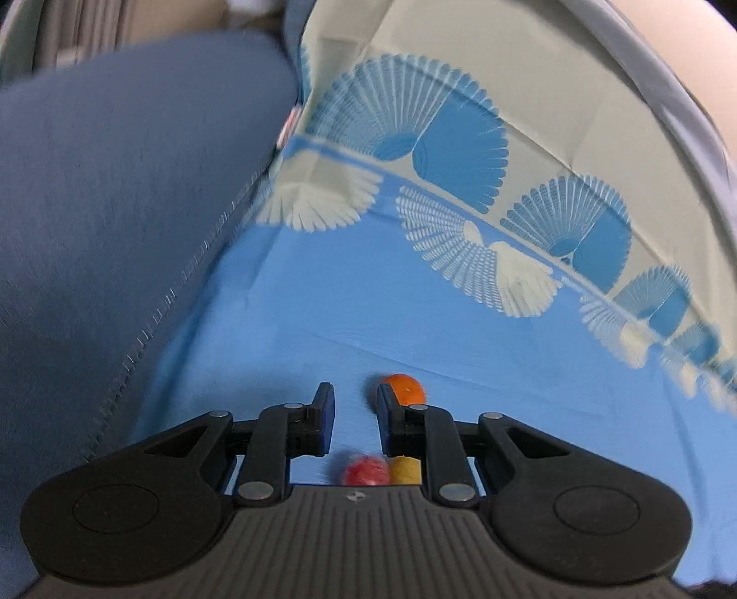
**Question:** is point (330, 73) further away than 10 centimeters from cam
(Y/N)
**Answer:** Y

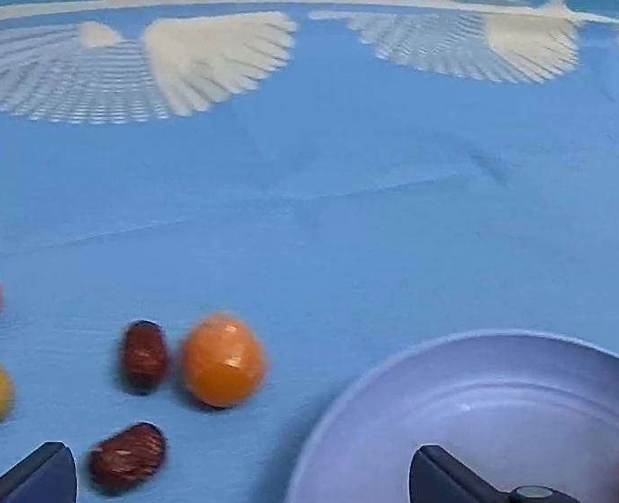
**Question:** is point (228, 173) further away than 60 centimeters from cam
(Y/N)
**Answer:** N

